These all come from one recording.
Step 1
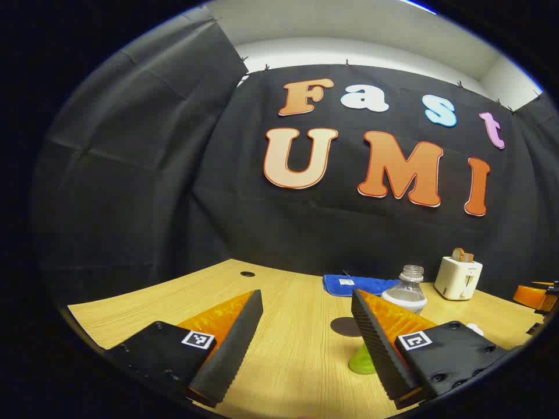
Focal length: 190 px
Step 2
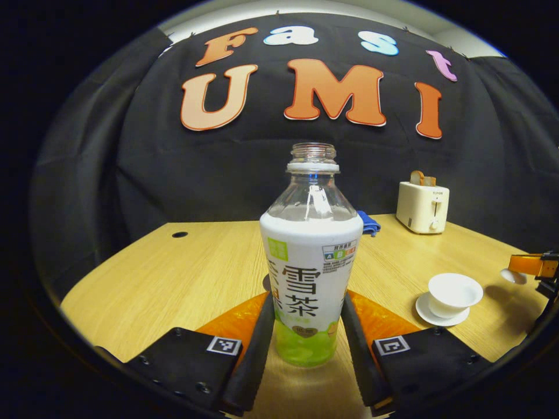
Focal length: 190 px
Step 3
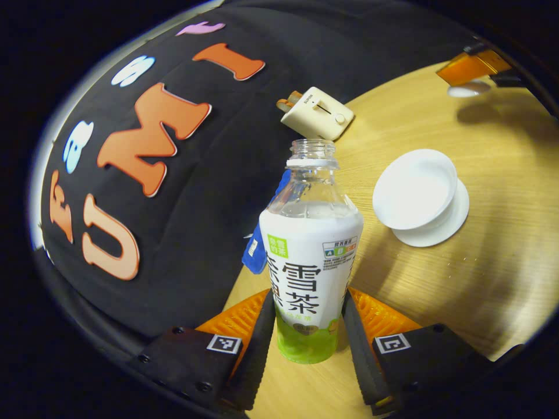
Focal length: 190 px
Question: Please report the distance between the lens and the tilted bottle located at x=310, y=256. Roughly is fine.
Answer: 8cm

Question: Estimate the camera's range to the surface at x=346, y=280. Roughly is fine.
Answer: 10cm

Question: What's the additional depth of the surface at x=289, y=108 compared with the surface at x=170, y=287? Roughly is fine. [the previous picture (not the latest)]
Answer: 25cm

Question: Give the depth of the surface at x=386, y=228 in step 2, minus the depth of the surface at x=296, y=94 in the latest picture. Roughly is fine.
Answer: 8cm

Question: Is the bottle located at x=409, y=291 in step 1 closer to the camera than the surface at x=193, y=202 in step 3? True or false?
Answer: True

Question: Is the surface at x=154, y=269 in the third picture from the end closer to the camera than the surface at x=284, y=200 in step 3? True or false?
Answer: False

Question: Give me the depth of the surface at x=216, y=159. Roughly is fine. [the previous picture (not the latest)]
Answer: 57cm

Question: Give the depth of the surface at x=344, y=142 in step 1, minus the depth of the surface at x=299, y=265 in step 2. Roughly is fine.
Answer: 58cm

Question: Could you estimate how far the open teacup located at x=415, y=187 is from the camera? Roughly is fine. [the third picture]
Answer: 13cm

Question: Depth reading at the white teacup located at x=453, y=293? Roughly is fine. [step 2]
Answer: 12cm

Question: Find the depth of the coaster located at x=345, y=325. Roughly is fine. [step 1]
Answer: 32cm

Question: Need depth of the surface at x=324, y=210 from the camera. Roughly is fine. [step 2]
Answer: 8cm

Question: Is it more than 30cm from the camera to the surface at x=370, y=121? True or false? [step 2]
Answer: True

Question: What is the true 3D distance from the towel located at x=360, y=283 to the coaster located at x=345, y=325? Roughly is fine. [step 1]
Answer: 27cm

